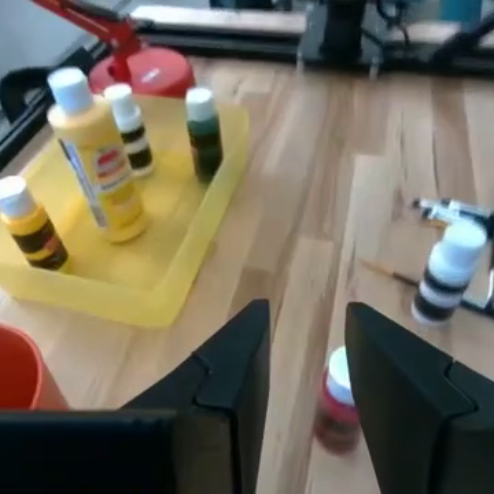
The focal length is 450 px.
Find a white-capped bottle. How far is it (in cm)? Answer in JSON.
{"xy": [453, 258], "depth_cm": 30.9}
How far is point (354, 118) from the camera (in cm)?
57.8
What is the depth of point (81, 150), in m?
0.354
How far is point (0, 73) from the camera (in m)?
2.434
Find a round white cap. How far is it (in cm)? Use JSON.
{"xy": [338, 383], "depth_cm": 24.1}
